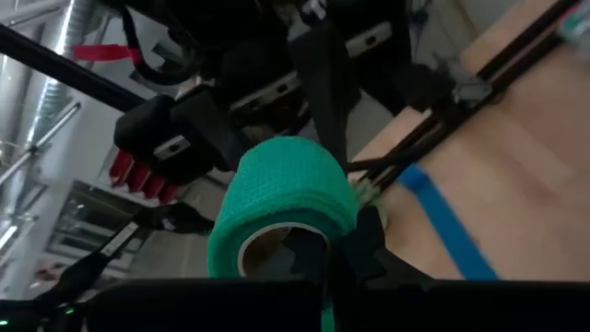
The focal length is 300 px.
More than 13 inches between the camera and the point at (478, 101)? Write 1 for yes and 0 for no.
1
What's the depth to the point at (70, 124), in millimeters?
About 4167 millimeters.
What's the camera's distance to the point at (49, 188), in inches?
Its depth is about 169.1 inches.
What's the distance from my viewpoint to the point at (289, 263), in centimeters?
6.4 centimeters or so.
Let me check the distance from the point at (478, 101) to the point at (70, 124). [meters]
Approximately 5.069 meters.
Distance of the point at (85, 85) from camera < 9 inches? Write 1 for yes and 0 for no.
0
